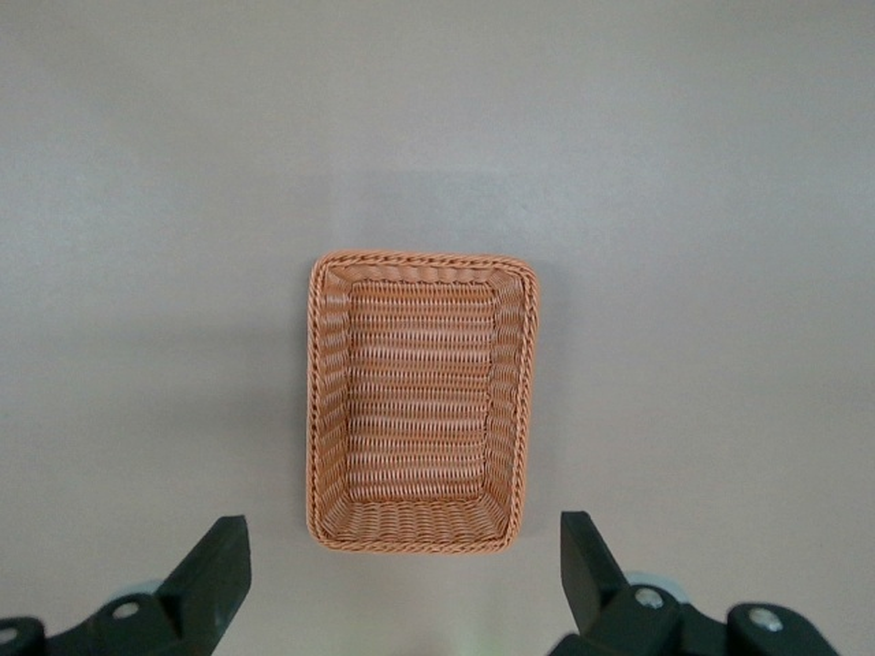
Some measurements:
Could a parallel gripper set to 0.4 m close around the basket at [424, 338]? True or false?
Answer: True
